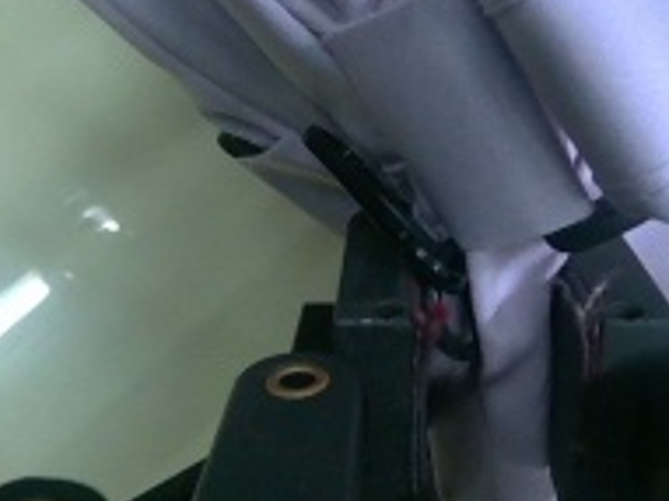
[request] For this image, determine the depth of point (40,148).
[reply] Roughly 26 centimetres.
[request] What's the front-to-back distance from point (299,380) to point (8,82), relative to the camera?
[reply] Roughly 19 centimetres.
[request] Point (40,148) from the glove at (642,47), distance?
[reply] Roughly 23 centimetres.
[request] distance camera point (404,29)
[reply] Roughly 7 centimetres.
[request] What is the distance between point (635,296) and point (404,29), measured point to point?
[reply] Roughly 4 centimetres.
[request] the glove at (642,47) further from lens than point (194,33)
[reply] No.
